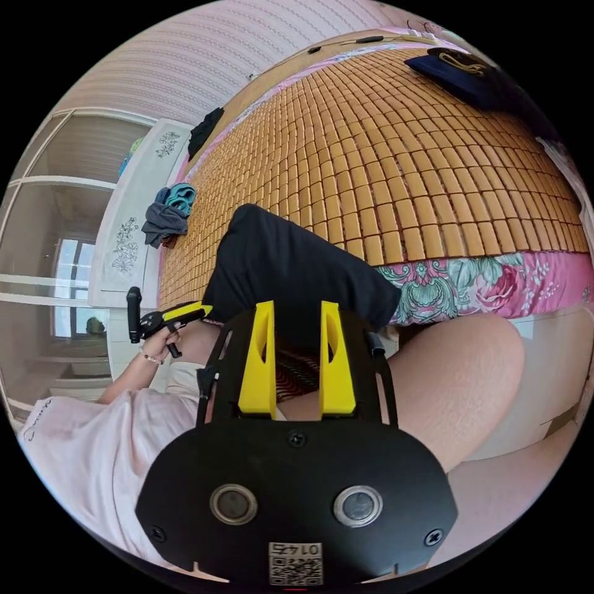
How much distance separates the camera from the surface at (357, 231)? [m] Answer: It's 0.208m away.
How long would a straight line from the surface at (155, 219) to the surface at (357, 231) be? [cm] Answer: About 89.5cm apart.
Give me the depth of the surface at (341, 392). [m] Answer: Close to 0.063m.
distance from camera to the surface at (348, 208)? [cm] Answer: The depth is 21.6cm.
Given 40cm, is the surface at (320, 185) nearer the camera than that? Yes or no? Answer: Yes.
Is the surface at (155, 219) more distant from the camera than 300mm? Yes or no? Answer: Yes.
